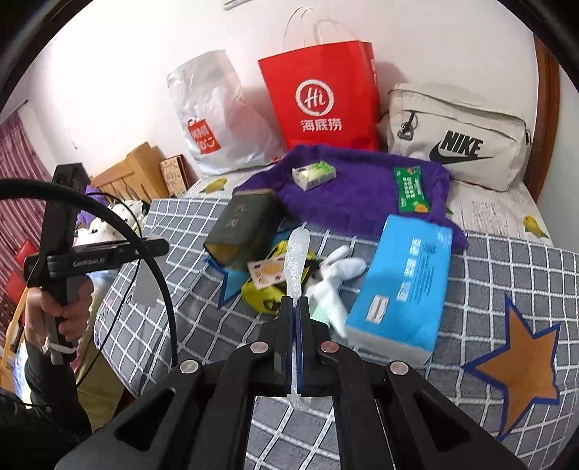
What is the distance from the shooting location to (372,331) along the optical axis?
0.576 ft

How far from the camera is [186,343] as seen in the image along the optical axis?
10.33 inches

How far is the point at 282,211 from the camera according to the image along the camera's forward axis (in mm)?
372

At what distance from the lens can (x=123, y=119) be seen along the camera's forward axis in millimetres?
740

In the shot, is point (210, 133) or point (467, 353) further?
point (210, 133)

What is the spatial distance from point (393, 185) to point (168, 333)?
45.5cm

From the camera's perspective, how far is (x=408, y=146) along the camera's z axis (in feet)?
1.220

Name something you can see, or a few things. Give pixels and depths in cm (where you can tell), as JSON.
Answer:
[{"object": "yellow pouch", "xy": [264, 293], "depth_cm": 24.5}, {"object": "clear bubble-wrap bag", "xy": [296, 260]}]

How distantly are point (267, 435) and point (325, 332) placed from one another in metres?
0.183

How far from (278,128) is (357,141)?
0.229m

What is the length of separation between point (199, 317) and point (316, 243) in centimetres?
20.4

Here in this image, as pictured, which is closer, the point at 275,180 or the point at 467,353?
the point at 467,353

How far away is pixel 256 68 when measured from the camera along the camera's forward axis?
471mm

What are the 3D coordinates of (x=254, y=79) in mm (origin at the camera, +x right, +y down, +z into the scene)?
(-111, -478, 499)

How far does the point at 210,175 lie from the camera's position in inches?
23.69

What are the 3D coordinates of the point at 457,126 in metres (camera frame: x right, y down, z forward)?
(0.314, -0.229, 0.294)

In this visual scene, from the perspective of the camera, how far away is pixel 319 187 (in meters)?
0.417

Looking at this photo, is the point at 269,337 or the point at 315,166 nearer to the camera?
the point at 269,337
